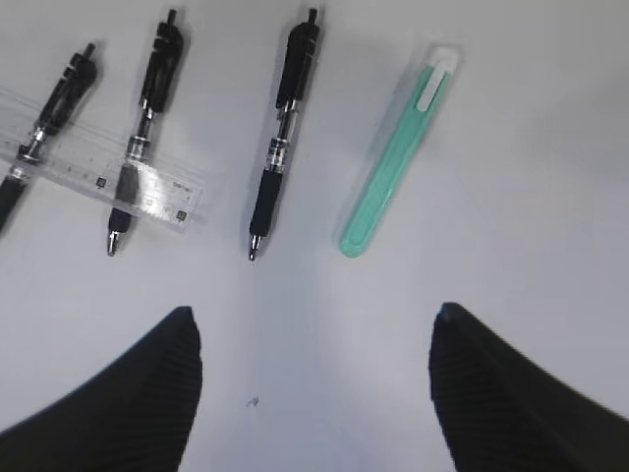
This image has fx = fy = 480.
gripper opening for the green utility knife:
1.5 cm
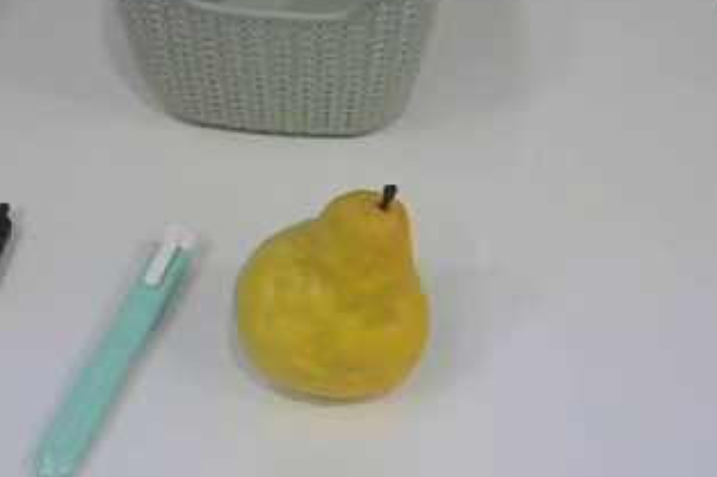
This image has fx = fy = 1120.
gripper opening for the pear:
6.8 cm
